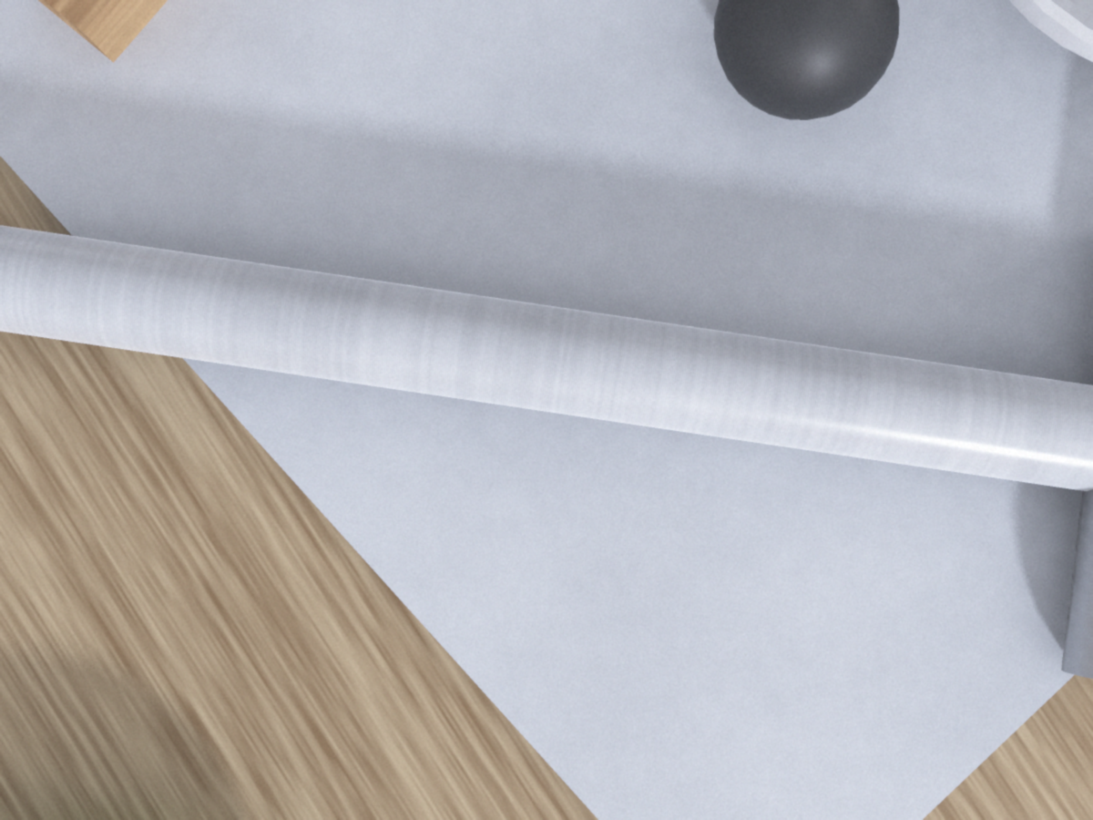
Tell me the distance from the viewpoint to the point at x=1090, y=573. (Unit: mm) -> 307mm
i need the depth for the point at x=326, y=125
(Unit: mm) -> 334mm
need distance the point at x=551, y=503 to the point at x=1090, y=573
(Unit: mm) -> 126mm
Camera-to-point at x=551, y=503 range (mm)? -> 327mm
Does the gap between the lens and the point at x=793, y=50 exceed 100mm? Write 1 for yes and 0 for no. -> 1
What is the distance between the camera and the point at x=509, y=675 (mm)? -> 324mm
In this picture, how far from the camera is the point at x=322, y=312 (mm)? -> 304mm
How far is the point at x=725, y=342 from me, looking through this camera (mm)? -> 307mm
